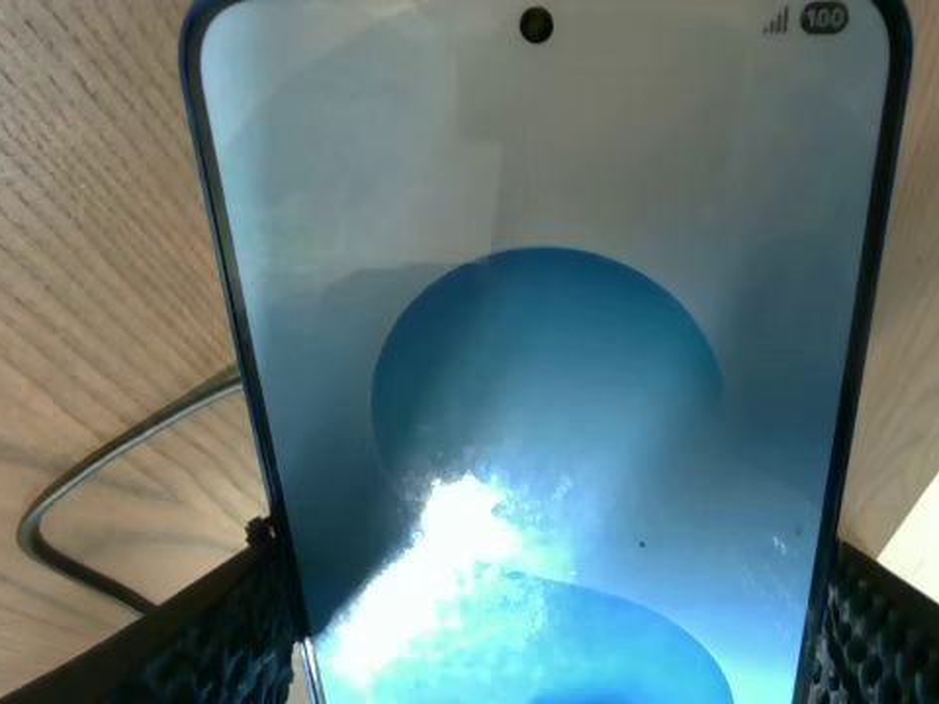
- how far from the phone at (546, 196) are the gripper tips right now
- 5.7 centimeters
